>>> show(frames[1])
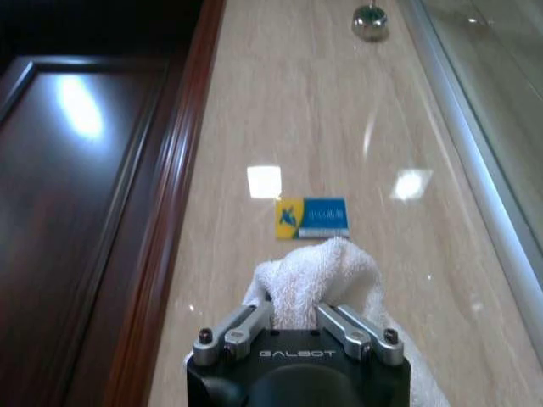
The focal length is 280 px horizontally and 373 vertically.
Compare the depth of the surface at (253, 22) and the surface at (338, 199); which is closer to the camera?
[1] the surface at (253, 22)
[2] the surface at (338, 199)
[2] the surface at (338, 199)

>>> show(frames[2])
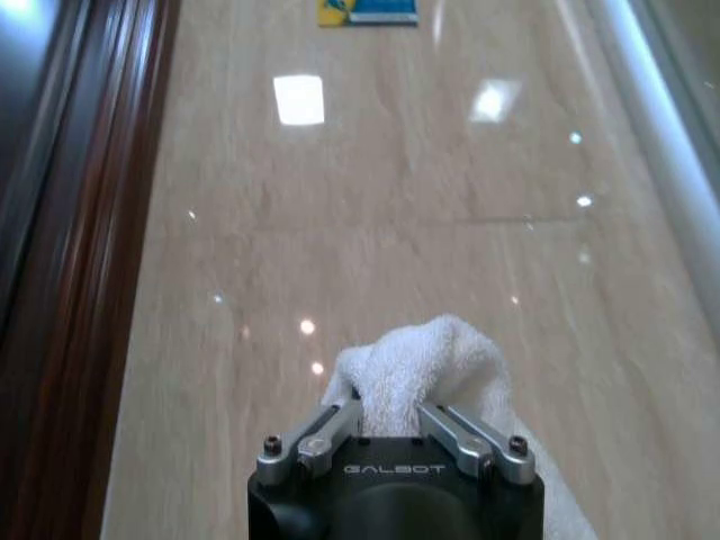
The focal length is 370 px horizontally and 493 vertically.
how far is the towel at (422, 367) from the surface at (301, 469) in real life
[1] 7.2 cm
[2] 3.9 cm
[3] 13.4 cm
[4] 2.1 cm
[1] 7.2 cm

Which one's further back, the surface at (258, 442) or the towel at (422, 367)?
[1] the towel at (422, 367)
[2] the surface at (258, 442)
[2] the surface at (258, 442)

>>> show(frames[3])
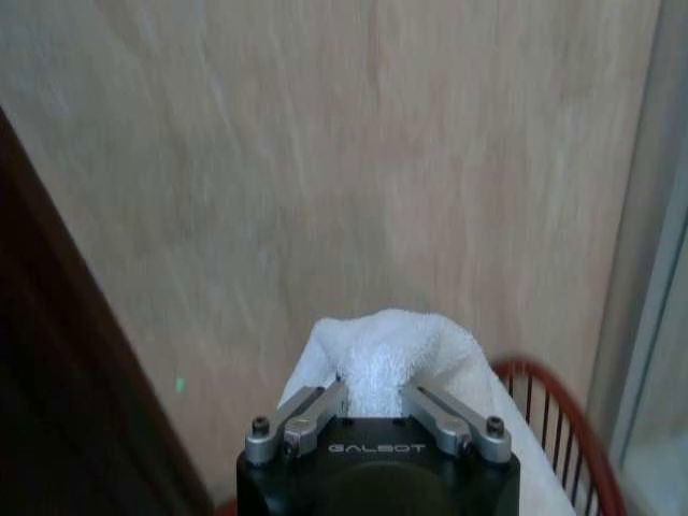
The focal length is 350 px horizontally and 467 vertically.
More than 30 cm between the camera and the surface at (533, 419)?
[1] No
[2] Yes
[2] Yes

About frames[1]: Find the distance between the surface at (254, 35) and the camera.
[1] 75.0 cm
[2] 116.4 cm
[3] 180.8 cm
[1] 75.0 cm

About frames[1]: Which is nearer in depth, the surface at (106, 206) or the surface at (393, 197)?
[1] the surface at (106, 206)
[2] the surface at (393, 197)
[2] the surface at (393, 197)

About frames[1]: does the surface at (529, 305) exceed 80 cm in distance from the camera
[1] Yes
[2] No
[2] No

